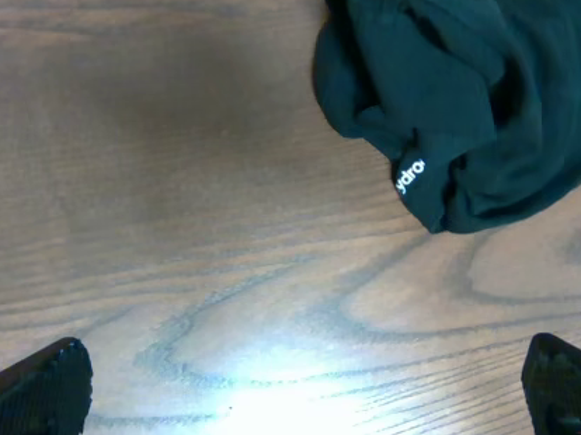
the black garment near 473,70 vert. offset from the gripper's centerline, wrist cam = Up by 25 mm.
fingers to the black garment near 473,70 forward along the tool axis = 183 mm.
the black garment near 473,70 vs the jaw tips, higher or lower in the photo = Higher.
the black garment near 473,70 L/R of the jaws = Right.
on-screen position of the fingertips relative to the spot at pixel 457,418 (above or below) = Above.
